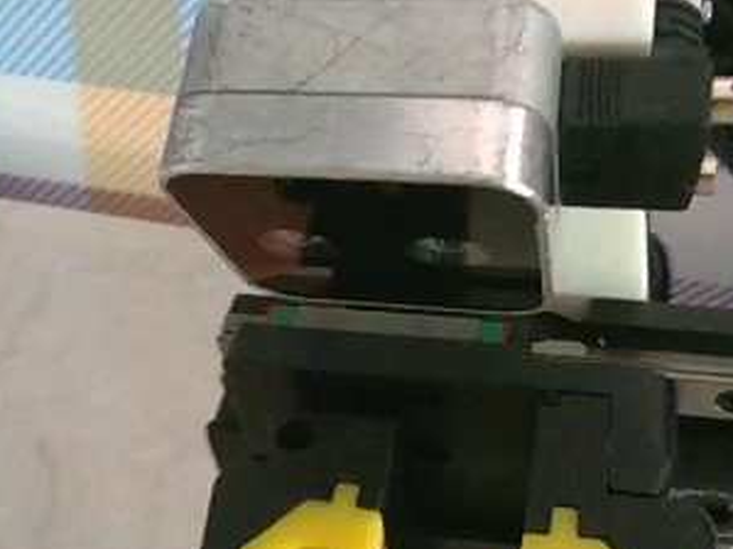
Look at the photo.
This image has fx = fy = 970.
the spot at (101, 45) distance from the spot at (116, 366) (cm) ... 28.3
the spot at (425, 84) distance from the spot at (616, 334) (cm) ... 6.9
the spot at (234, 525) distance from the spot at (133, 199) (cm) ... 68.8
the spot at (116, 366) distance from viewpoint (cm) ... 57.5
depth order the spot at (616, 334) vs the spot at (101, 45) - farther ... spot at (101, 45)
